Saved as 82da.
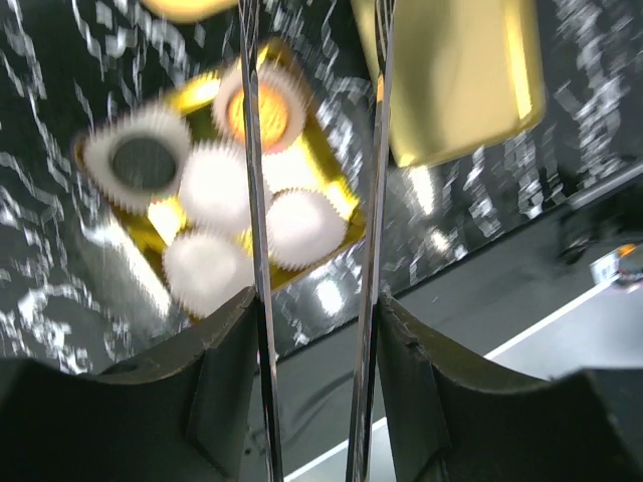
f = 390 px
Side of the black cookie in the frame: left.
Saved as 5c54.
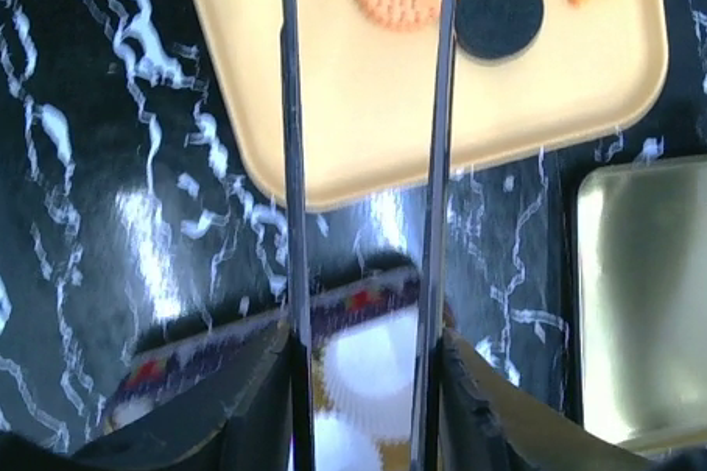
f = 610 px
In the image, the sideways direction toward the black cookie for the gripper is right.
